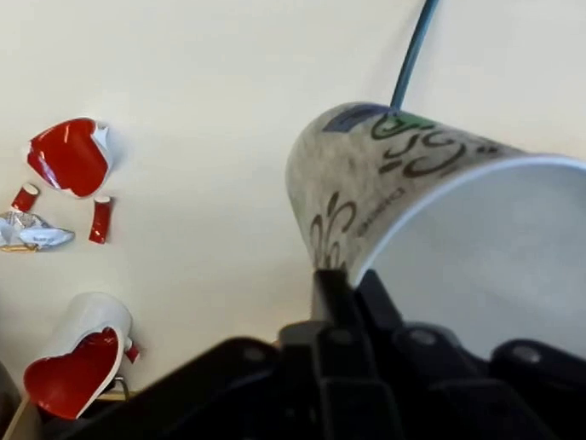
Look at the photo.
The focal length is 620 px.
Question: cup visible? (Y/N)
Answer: Y

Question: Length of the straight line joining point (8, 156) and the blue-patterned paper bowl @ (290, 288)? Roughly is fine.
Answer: I can't see the blue-patterned paper bowl here.

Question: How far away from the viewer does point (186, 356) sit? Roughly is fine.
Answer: Roughly 71 centimeters

